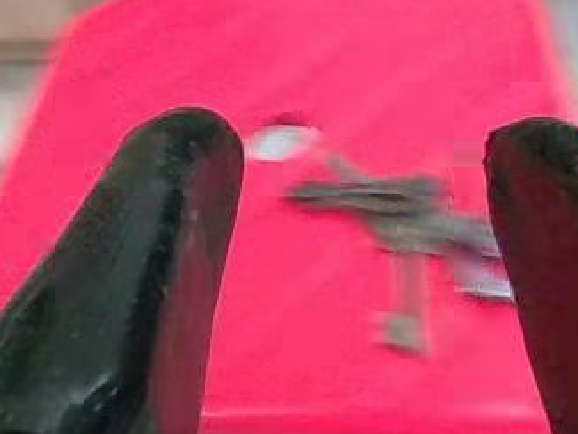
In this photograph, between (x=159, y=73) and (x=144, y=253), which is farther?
(x=159, y=73)

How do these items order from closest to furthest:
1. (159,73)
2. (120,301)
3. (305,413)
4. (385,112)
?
(120,301), (305,413), (385,112), (159,73)

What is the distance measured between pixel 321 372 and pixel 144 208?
7.58 inches

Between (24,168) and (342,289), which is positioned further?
(24,168)

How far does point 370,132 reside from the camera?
315 millimetres

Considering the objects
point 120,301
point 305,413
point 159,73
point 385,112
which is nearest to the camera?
point 120,301

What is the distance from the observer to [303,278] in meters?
0.27

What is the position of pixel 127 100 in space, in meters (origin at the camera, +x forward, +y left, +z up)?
(0.364, 0.083, 0.060)

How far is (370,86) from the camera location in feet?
1.10

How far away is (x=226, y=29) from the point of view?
0.39 metres

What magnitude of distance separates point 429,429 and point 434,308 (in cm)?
4.1

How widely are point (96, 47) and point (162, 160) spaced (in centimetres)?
34.4

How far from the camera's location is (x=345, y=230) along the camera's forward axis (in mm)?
282

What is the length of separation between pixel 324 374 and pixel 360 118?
12.4 centimetres

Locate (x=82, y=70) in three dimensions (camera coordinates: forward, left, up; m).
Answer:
(0.386, 0.112, 0.080)

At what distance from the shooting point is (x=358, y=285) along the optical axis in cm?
26.7

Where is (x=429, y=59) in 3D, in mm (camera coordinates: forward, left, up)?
(339, -67, 77)

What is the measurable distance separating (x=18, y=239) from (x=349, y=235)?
0.483 ft

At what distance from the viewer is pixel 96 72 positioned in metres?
0.38

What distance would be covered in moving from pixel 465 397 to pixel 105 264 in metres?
0.20

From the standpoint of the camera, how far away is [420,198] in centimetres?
28.0

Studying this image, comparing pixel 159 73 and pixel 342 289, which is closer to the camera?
pixel 342 289

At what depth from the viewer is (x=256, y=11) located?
0.39 meters
